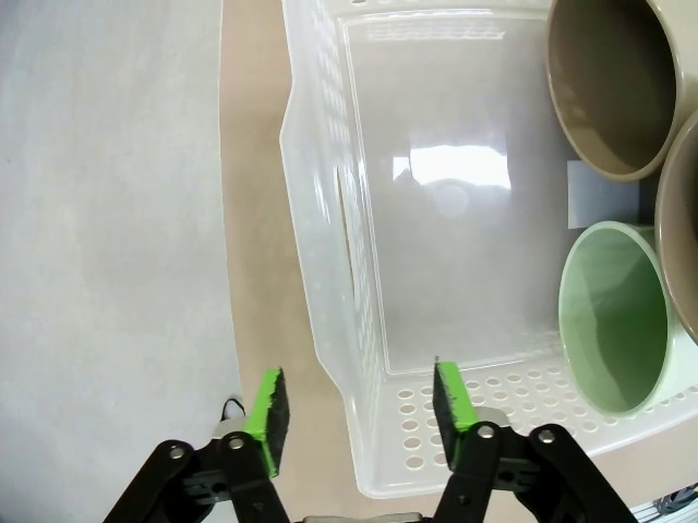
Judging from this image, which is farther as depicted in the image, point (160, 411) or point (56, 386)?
point (56, 386)

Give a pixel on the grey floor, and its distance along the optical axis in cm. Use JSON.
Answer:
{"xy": [110, 217], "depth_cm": 87.7}

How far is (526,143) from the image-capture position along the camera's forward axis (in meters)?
0.17

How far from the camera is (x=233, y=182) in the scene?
18.7 cm

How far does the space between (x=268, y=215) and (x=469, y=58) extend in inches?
4.90

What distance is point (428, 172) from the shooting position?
7.14 inches

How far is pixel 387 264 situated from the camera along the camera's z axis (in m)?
0.20

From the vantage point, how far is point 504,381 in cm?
20.0

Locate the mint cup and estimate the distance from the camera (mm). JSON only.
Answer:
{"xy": [611, 317], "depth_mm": 172}

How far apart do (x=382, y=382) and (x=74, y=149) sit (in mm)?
1074

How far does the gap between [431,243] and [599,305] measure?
0.10 metres

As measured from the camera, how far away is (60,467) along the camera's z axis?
117.6 cm

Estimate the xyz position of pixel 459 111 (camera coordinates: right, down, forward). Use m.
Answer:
(0.053, -0.073, 0.172)

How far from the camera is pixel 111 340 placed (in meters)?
0.94

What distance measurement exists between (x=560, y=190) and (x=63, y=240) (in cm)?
117.5

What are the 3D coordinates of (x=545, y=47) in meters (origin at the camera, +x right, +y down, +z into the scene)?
(0.089, -0.099, 0.144)

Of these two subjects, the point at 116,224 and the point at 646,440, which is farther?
the point at 116,224

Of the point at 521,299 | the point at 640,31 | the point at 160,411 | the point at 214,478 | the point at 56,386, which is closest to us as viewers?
the point at 214,478

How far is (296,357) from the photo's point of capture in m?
0.21
